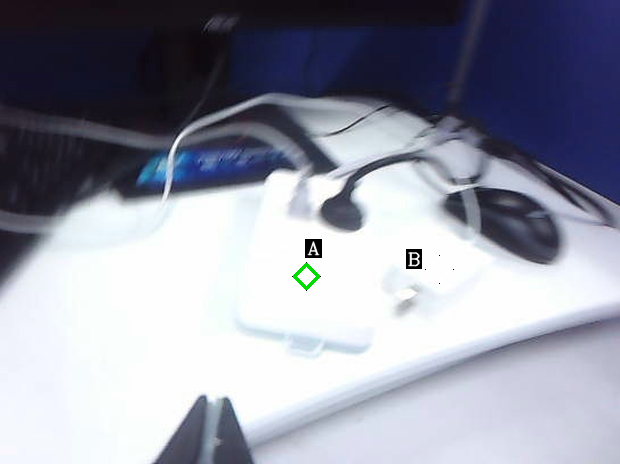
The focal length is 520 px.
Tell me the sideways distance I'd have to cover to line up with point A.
3.6 cm right.
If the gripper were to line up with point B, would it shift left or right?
Right.
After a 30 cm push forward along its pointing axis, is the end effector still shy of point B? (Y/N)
N.
